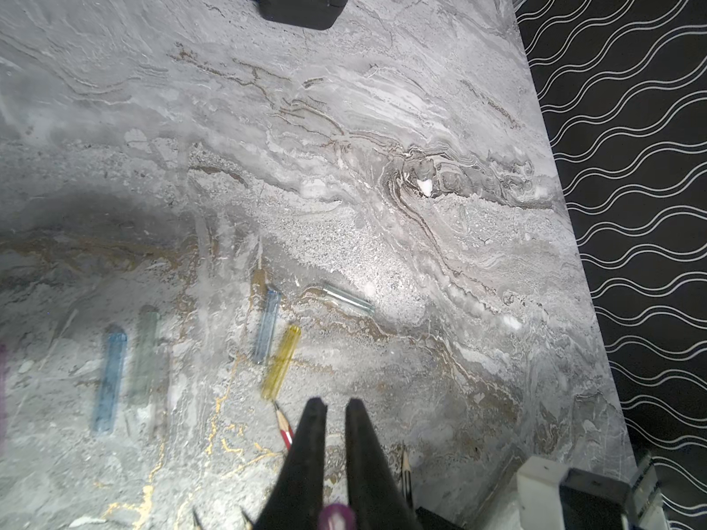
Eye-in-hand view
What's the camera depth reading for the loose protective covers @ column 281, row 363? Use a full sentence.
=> Measured from the camera, the loose protective covers @ column 281, row 363 is 20.4 centimetres away.
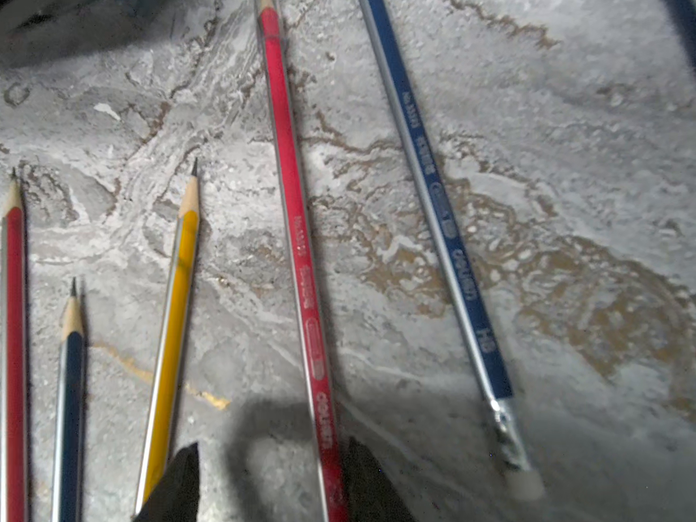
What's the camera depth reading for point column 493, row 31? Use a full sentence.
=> Measured from the camera, point column 493, row 31 is 12.6 centimetres away.
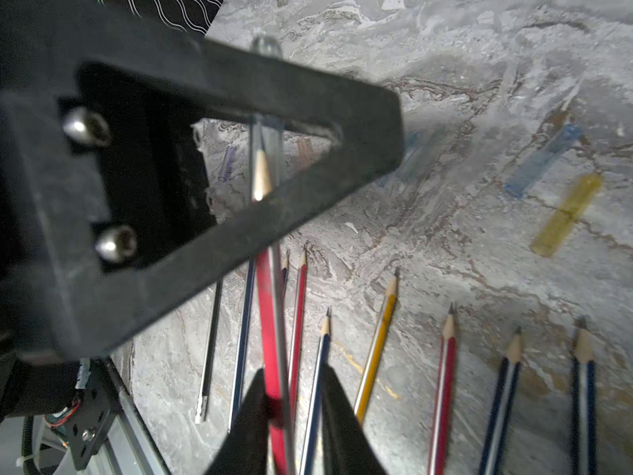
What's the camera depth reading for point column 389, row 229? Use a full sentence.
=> Measured from the camera, point column 389, row 229 is 20.8 centimetres away.
